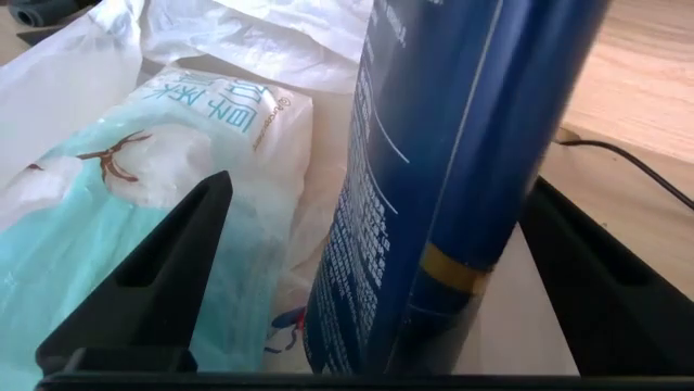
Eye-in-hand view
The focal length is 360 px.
Question: Could you work out the distance between point 30,310 and point 119,314? In centimetres, please. Round it.
Answer: approx 5 centimetres

Question: How far does the camera sit from point 176,202? In centimetres, please. Round it.
Answer: 12 centimetres from the camera.

Question: Of point 574,247 and point 621,184, which has the smaller depth?
Answer: Point 574,247 is closer to the camera.

Question: Depth-wise, which is further back, point 30,310 or point 88,180?
Answer: The more distant is point 88,180.

Question: what is distance of point 247,317 to the camera
In centimetres, please. Round it.
Answer: 13 centimetres.

